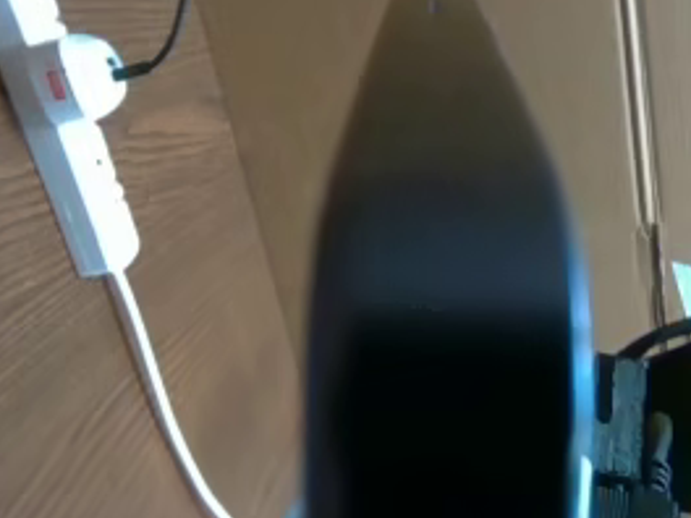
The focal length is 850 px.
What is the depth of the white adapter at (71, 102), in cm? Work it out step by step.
Real span ≈ 6.6 cm
Opposite edges: (21, 122), (121, 84)
Span in pixels = √((121 - 21)² + (122 - 84)²) = 107 px
Distance from the camera = focal length · real span / span in pixels = 850 · 6.6 / 107 = 52.4 cm
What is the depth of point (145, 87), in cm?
72.1
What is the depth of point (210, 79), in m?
0.872
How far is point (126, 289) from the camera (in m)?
0.616
